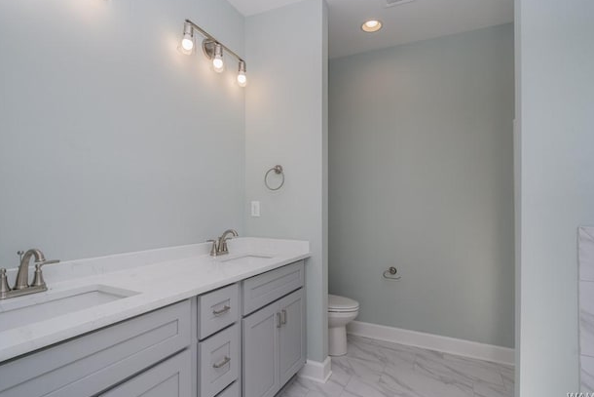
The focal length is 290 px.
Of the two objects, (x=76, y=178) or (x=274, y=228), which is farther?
(x=274, y=228)

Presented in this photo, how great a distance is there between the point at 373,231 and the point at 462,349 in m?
1.19

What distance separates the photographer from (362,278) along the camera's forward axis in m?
2.76

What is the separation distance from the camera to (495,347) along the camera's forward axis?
226 centimetres

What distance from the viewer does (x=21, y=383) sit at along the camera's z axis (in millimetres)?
679

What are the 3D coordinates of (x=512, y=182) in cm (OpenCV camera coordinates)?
(169, -12, 225)

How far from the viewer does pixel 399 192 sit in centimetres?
264

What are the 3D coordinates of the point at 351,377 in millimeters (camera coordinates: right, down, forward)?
(379, 1254, 2009)

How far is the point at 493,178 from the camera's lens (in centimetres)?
232

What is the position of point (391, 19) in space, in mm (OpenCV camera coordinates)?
(753, -1409, 2302)

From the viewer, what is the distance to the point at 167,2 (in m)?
1.68

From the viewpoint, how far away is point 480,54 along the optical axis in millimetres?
2396

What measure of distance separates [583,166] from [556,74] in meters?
0.43

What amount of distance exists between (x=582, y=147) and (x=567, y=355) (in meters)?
0.91

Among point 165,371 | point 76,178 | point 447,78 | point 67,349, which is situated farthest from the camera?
point 447,78

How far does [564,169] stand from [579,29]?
62 centimetres

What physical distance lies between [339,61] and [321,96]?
111 centimetres

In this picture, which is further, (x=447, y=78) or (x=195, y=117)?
(x=447, y=78)

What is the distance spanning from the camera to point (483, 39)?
2.39 metres

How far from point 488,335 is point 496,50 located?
2.30 metres

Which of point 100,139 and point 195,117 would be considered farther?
point 195,117

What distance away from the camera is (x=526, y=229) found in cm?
133

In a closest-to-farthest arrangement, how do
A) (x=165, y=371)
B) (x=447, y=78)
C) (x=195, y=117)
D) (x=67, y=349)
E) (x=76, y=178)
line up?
(x=67, y=349), (x=165, y=371), (x=76, y=178), (x=195, y=117), (x=447, y=78)
